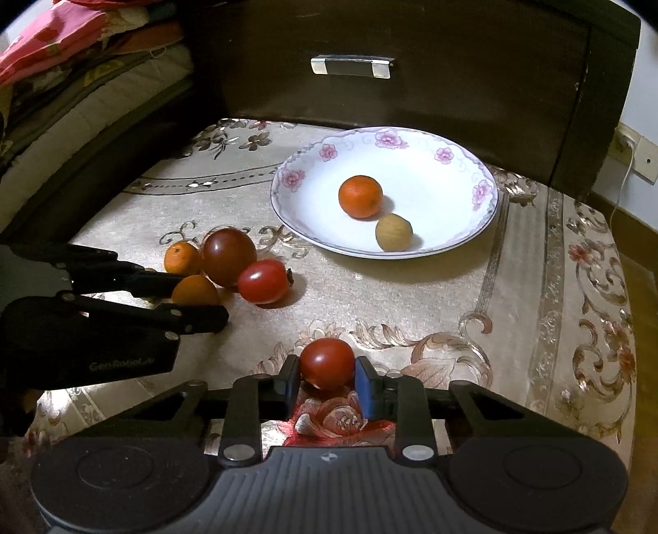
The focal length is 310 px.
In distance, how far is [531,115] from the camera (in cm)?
20.5

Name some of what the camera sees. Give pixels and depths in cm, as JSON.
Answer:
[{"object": "small smooth red tomato", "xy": [327, 364], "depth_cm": 13.9}]

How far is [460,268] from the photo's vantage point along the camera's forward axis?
20.6 cm

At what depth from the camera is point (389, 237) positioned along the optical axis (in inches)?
7.70

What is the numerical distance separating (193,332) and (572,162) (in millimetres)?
357

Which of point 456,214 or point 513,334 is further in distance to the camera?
point 456,214

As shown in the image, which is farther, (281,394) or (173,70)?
(173,70)

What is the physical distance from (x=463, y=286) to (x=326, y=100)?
0.892ft

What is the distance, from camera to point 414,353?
0.571ft

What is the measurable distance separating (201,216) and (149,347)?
185 millimetres

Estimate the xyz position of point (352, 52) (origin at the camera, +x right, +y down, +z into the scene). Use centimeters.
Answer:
(2.2, -25.0, 24.8)

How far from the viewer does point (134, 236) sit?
0.271m

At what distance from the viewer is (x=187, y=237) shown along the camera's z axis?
26.0cm

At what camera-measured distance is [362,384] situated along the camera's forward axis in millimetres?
118

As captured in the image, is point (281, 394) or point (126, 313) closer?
point (281, 394)

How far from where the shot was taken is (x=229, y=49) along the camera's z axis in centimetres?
30.0

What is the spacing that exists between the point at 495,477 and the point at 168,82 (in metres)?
0.536

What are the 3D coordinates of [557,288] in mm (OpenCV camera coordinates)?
(170, -1, 184)
